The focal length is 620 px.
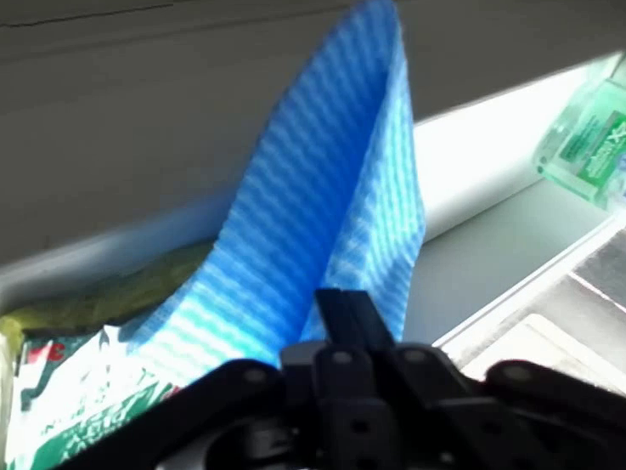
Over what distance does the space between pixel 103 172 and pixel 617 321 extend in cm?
49.9

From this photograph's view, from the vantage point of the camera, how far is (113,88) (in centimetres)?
29.1

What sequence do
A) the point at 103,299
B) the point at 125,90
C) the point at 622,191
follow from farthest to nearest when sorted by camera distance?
the point at 622,191 → the point at 125,90 → the point at 103,299

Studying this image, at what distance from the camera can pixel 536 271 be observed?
1.402ft

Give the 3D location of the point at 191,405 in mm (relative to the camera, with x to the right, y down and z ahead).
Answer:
(-21, 30, 106)

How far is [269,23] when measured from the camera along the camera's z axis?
412mm

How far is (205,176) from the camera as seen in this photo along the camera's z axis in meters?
0.227

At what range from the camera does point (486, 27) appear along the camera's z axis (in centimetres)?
48.8

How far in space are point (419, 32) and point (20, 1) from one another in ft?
0.879

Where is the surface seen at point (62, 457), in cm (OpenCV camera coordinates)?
(-8.4, 7.5, 19.8)

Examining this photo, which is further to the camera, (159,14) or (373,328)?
(159,14)

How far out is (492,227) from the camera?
0.449 metres

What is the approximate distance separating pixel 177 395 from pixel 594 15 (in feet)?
1.880

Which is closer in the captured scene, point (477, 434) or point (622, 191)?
point (477, 434)

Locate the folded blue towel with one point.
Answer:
[292, 180]

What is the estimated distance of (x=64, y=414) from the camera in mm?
188

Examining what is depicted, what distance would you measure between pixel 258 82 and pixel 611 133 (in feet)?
0.775

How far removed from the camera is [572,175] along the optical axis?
1.464 ft

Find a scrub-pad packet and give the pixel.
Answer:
[84, 401]
